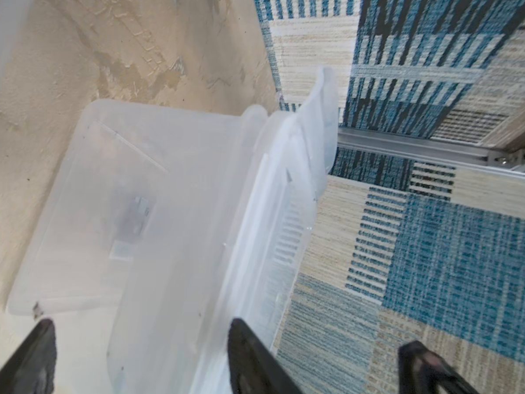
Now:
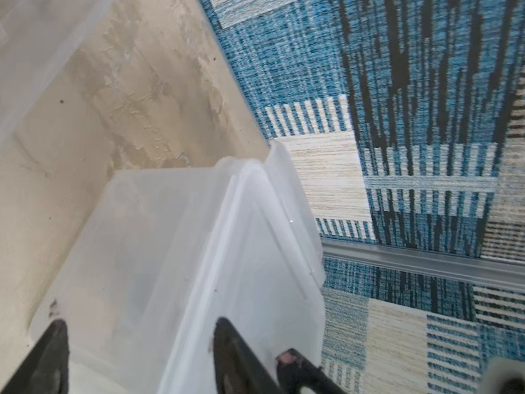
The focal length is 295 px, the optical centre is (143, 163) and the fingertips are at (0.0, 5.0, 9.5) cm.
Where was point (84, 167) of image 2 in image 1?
[64, 107]
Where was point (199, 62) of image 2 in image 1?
out of view
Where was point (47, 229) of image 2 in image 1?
[26, 194]
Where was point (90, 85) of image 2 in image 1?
out of view
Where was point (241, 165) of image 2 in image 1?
[274, 130]
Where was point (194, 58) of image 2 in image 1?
out of view
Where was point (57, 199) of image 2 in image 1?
[34, 155]
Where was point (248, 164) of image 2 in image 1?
[283, 128]
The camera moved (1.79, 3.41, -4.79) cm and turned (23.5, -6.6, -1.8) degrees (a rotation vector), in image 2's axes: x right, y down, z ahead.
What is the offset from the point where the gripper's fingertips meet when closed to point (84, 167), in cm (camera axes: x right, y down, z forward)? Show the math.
Match in image 1: (64, 107)
Lens distortion: small
Corrected for the turn = (64, 107) rotated by (-23.5, 6.6, 1.8) degrees = (99, 228)
Disparity in y = 228 − 167 = 61 px
Pixels from centre = 228 − 163 = 65 px
Depth = (focal length × move down − pixels from centre × move ahead) ÷ disparity = (295 × 3.41 − 65 × (-4.79)) ÷ 61 = (1005.95 − (-311.35)) ÷ 61 = 1317.3 ÷ 61 = 21.6 cm
Right of the camera = (x − centre x) × depth ÷ focal length = (84 − 143) × 21.6 ÷ 295 = -4.3 cm
Down from the camera = (y − centre y) × depth ÷ focal length = (167 − 163) × 21.6 ÷ 295 = 0.3 cm
Offset = (right, down, depth) − fingertips = (-4.3, 0.3, 21.6) − (0.0, 5.0, 9.5) = (-4.3, -4.7, 12.1) cm
Would closing now pinch that exact spot? no
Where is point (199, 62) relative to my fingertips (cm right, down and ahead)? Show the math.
Match in image 1: out of view, so can't triangulate
Depth by eye ≈ 31.0 cm
Right of the camera ≈ 5.9 cm
Down from the camera ≈ -10.0 cm
Offset = (right, down, depth) − fingertips = (5.9, -10.0, 31.0) − (0.0, 5.0, 9.5) = (5.9, -15.0, 21.5) cm
Would closing now pinch that exact spot? no
